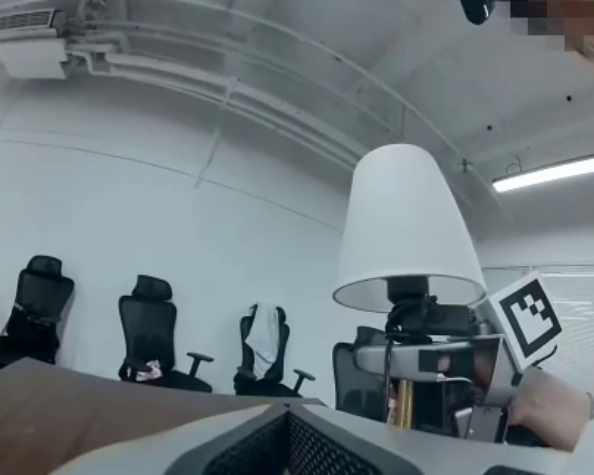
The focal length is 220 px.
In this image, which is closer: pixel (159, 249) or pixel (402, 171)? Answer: pixel (402, 171)
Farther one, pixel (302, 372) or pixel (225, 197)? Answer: pixel (225, 197)
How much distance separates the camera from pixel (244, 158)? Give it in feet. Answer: 7.6
